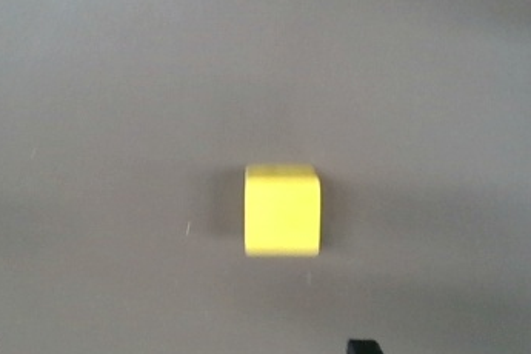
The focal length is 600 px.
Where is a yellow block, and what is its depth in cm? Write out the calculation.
Pixel: (282, 196)
Endpoints: (245, 210), (319, 210)
Span in the image = 319 − 245 = 74 px
Actual span ≈ 4.8 cm
Depth = focal length × actual span ÷ span in the image = 600 × 4.8 ÷ 74 = 38.9 cm
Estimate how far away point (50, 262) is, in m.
0.459
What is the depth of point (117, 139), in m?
0.443
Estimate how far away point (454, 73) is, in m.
0.416
